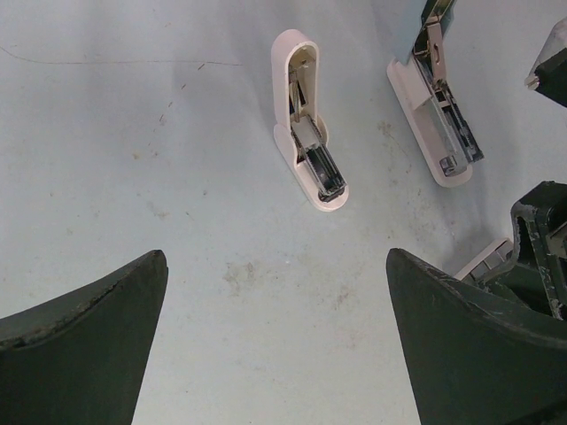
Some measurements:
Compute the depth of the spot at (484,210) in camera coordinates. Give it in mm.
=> That's 283 mm.
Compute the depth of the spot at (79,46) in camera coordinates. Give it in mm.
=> That's 243 mm.
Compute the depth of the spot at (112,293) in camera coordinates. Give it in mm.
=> That's 100 mm.
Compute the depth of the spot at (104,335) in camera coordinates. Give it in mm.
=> That's 95 mm.
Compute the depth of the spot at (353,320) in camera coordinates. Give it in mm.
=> That's 245 mm.
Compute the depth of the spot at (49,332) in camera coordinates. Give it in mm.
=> That's 74 mm.
